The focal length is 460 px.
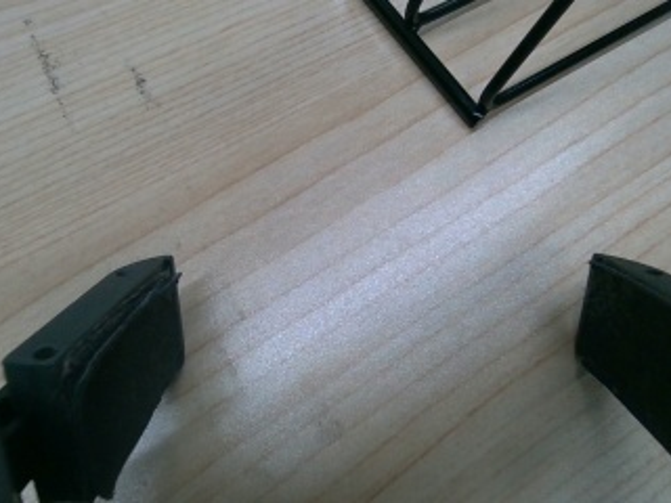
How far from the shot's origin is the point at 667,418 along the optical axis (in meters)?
0.069

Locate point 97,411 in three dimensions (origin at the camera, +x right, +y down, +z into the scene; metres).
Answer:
(-0.033, 0.022, 0.062)

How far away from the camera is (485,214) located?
0.112m

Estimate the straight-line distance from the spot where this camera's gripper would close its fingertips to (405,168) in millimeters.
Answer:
30

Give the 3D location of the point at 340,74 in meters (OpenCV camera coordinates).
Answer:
(0.001, -0.049, 0.125)

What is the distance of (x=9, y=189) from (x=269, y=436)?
90 mm

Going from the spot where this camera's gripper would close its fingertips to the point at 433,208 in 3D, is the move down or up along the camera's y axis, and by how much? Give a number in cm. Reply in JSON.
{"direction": "up", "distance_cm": 1.8}

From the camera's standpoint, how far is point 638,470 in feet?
0.307

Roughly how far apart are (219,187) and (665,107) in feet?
0.395

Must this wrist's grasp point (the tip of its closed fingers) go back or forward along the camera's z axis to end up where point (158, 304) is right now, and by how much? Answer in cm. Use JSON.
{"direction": "back", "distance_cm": 3.4}

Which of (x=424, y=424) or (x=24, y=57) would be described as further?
(x=24, y=57)

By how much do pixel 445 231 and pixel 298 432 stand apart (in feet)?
0.188

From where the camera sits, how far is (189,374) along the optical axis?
100 millimetres

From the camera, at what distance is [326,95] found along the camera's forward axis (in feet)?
0.405

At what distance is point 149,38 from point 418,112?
3.13 inches

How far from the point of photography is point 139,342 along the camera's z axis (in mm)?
73

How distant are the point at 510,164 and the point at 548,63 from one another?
0.113 ft

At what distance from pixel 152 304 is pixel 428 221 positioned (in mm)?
66

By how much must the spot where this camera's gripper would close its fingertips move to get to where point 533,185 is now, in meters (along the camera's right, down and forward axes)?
(0.041, -0.024, 0.001)

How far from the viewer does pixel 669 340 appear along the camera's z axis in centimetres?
6.7

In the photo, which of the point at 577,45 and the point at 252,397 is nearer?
the point at 252,397

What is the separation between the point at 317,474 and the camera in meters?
0.094

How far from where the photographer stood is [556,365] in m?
0.101

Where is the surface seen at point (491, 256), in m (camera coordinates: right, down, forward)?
(0.037, 0.001, 0.109)
